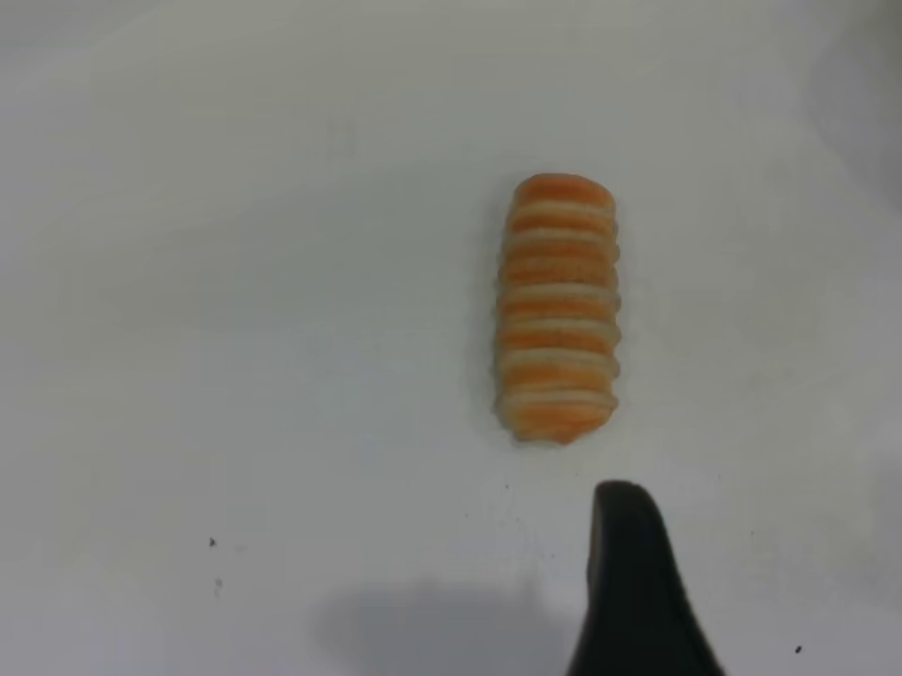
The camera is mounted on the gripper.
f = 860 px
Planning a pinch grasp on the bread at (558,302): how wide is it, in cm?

6.4 cm.

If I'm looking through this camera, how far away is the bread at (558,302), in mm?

450 mm.

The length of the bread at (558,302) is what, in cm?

14.8 cm.

